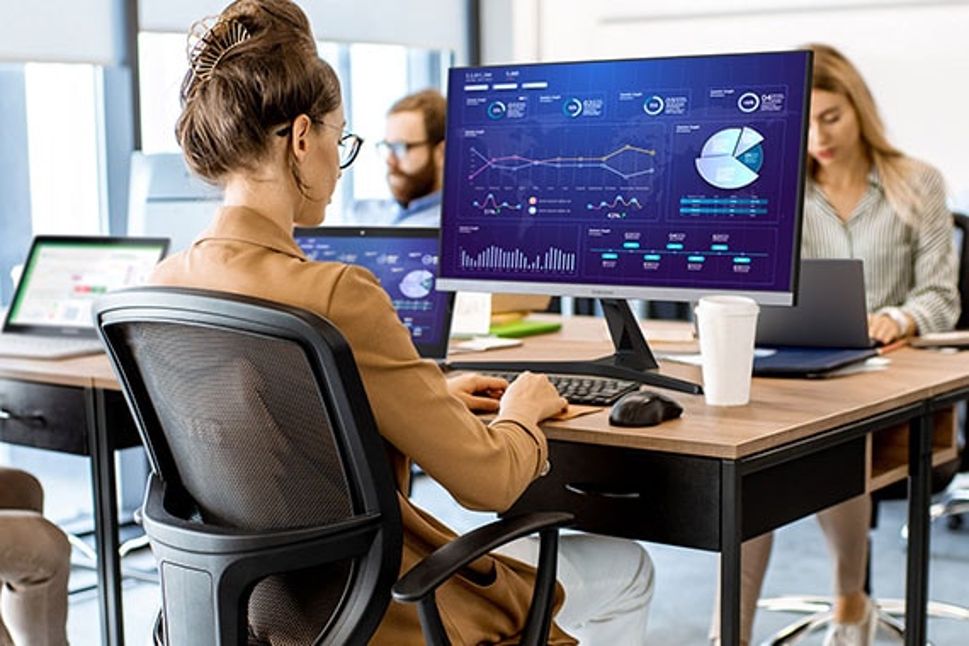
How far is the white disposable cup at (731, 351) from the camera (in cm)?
227.1
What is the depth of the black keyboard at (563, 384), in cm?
238.5
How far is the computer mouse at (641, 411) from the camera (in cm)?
214.3
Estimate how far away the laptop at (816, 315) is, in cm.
271.3
